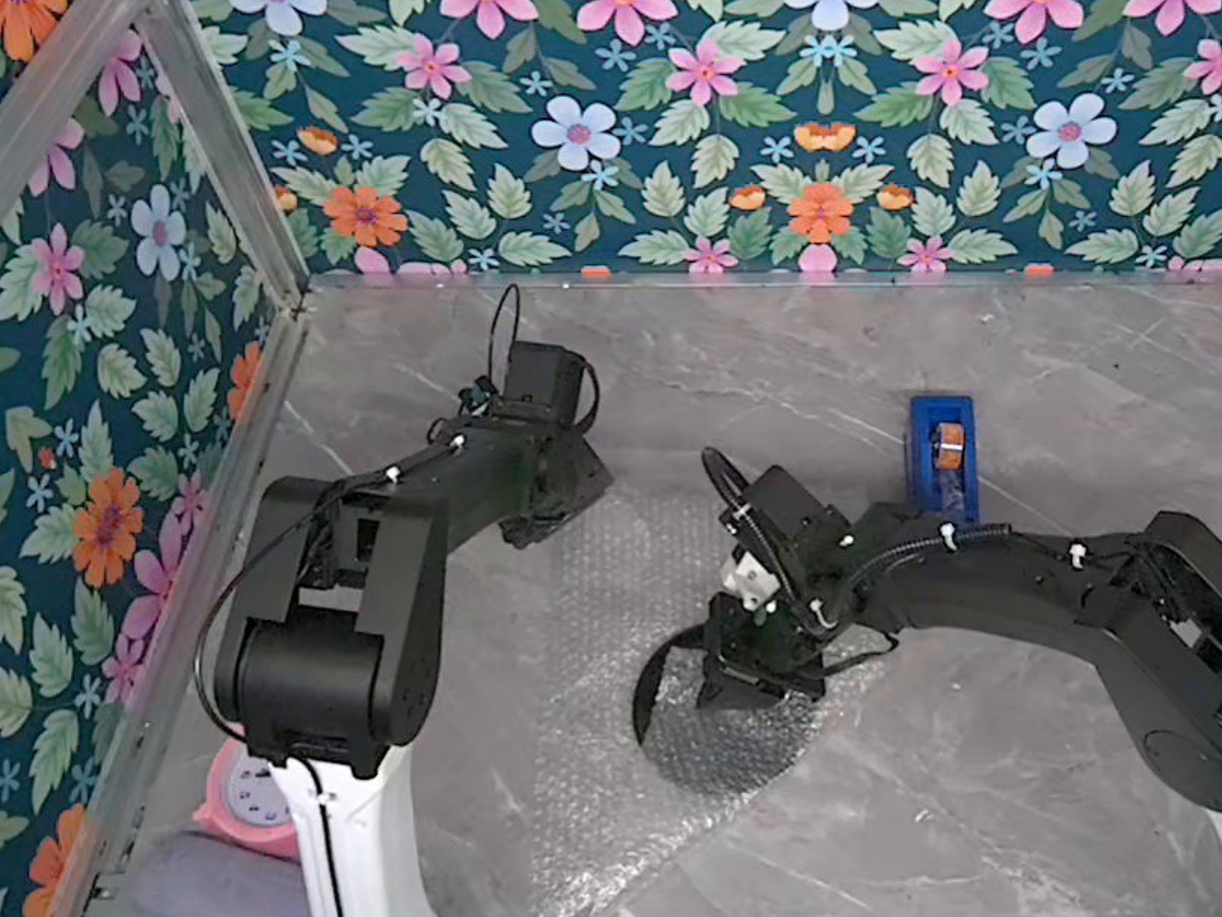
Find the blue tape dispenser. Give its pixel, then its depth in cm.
(943, 427), 101.6 cm
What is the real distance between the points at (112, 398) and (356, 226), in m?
0.331
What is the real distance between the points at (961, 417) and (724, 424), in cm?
23.5
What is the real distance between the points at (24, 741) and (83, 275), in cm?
37.1
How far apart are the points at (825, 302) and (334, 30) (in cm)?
55.9
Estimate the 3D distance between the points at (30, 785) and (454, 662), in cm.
32.2
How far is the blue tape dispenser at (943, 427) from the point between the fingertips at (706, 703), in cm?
32.5
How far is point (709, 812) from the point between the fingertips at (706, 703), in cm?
9.9
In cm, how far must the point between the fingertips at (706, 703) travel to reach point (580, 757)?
11.0
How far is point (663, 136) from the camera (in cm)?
112.6
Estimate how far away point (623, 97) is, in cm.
108.8
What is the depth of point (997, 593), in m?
0.619
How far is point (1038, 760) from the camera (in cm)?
88.9
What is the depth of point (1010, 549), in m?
0.640
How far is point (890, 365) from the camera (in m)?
1.150
